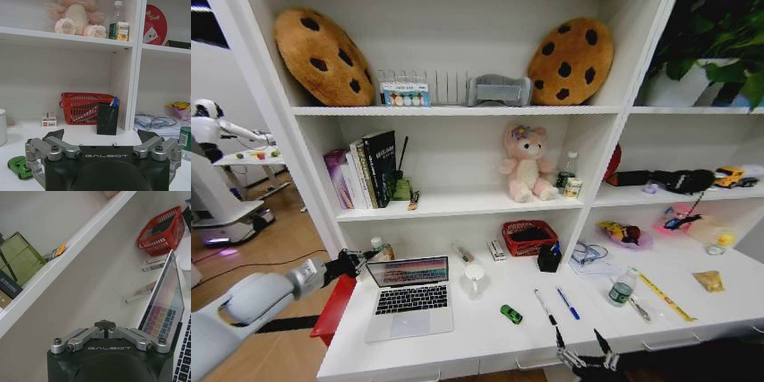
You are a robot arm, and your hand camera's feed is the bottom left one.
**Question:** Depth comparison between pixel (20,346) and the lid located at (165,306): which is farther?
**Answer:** pixel (20,346)

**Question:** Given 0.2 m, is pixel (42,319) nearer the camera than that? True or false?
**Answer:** false

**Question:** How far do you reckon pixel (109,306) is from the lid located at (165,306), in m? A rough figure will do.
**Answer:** 0.34 m

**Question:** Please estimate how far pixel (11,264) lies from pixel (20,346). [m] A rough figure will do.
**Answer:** 0.24 m

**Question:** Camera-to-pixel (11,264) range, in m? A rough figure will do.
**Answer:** 0.32 m

